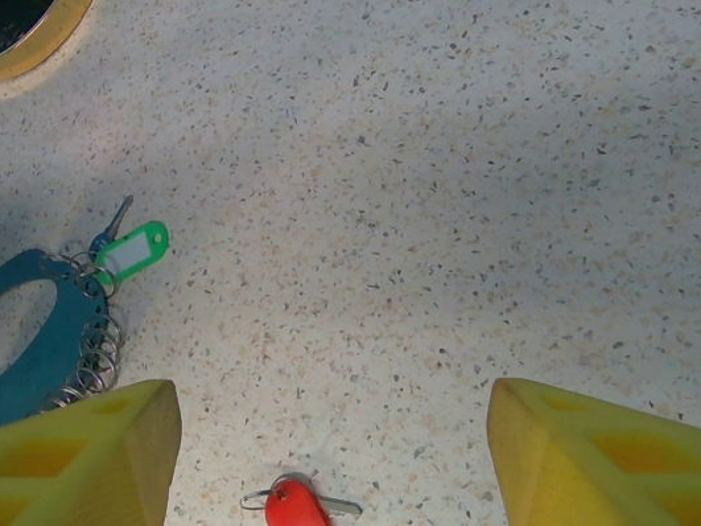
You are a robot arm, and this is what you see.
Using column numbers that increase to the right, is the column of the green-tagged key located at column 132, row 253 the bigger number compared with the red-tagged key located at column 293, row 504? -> no
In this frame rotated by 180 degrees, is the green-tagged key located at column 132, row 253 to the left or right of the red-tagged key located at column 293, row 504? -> right
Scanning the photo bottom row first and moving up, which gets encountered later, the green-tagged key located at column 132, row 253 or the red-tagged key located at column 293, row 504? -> the green-tagged key
